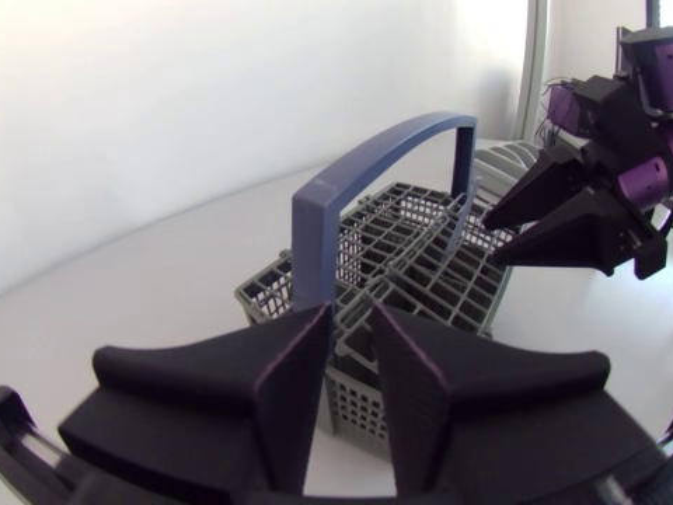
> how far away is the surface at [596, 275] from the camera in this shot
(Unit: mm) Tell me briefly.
Along the camera's viewing axis, the surface at [596, 275] is 356 mm out.
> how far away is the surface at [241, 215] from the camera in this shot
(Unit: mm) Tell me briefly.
Along the camera's viewing axis, the surface at [241, 215] is 523 mm out.
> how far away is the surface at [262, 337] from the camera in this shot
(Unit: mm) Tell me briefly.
Along the camera's viewing axis, the surface at [262, 337] is 68 mm out.
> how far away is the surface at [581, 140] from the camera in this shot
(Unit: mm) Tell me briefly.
Along the camera's viewing axis, the surface at [581, 140] is 1001 mm out.
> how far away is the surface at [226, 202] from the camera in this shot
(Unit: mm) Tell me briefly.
Along the camera's viewing axis, the surface at [226, 202] is 563 mm out.
